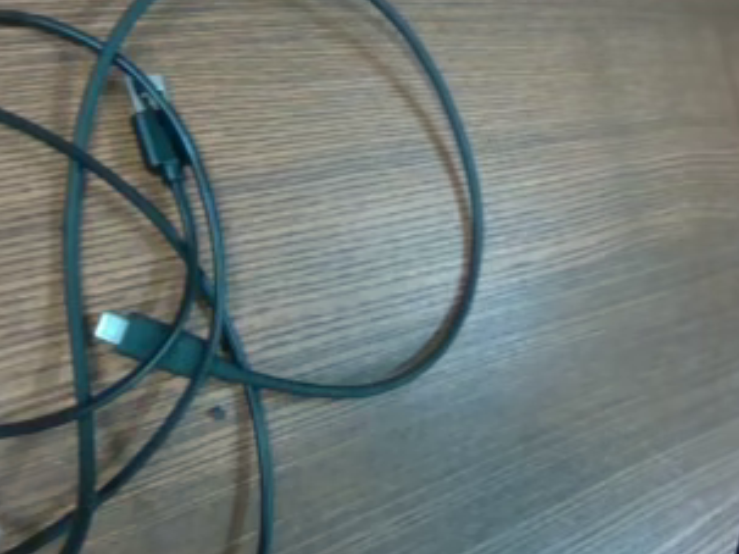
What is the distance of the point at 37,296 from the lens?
8.40 inches

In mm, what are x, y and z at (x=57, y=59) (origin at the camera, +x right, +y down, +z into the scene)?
(-91, -63, 227)

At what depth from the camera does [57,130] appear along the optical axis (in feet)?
0.734

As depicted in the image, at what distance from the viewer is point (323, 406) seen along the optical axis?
0.253m

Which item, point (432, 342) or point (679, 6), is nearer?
point (432, 342)

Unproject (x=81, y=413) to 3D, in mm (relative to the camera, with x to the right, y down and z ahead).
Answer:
(-72, 34, 199)

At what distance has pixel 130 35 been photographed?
240mm

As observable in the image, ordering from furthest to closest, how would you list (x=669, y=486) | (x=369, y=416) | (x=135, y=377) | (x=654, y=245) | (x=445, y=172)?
1. (x=654, y=245)
2. (x=669, y=486)
3. (x=445, y=172)
4. (x=369, y=416)
5. (x=135, y=377)

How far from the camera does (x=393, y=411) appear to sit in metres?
0.267

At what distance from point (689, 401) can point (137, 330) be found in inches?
9.53

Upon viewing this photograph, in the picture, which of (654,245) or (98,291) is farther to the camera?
(654,245)

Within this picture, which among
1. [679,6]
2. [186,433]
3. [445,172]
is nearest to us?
[186,433]

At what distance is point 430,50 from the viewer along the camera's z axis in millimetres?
304

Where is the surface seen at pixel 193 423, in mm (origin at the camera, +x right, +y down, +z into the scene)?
(-51, 42, 230)

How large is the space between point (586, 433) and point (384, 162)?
0.435 feet

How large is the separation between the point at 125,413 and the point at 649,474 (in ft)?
0.706

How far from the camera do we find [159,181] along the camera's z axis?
0.779 feet

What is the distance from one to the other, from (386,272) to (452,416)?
0.055 metres

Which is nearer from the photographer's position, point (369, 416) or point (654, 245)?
point (369, 416)

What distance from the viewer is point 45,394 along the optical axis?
21.0cm

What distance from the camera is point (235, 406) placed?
23.7 centimetres

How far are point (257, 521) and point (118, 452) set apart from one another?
0.151 ft

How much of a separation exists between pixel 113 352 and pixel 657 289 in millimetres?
237
